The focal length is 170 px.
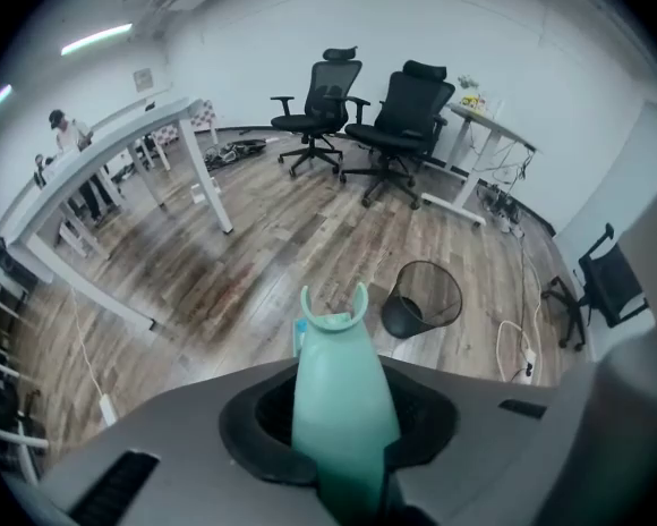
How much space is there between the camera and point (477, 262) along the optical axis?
89.9cm

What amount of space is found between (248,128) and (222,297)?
11.760 feet

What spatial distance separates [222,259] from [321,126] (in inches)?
47.95

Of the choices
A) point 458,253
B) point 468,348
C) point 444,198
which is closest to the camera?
point 468,348

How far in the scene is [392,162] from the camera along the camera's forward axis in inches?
68.44

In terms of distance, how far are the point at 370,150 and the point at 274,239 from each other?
180.5 cm

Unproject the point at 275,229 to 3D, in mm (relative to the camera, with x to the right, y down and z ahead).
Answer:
(-318, -203, 1010)

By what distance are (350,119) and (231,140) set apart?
6.447 feet

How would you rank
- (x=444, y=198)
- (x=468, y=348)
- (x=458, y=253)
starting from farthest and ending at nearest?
(x=444, y=198) > (x=458, y=253) > (x=468, y=348)

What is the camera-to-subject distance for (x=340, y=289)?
0.775 m

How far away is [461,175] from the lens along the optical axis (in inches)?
70.31

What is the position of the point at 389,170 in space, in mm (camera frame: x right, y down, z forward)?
(472, -737, 1227)

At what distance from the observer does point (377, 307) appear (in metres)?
0.724

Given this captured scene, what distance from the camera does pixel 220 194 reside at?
128.2 centimetres

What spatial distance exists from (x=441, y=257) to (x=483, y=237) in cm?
58.9

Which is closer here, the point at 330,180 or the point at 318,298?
the point at 318,298

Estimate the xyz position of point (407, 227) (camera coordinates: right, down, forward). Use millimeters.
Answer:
(514, -239, 1052)

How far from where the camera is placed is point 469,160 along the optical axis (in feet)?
5.281

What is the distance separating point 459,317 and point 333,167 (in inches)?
58.69

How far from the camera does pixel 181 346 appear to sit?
59.5cm

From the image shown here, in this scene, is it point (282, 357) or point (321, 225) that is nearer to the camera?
point (282, 357)

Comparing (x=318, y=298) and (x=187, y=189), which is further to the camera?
(x=187, y=189)

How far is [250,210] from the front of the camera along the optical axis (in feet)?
3.707
